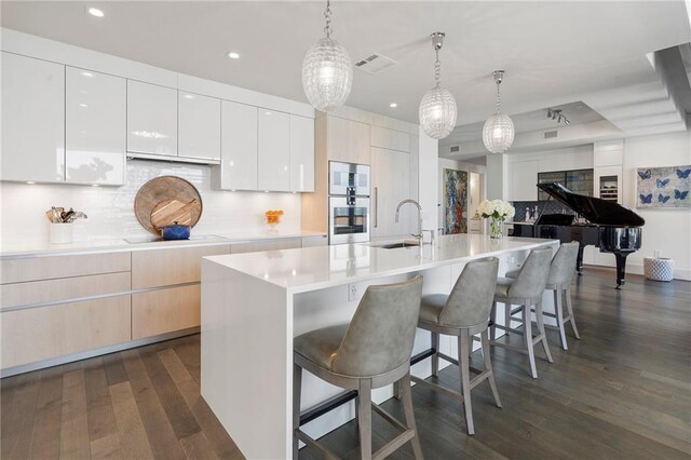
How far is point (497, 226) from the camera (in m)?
3.604
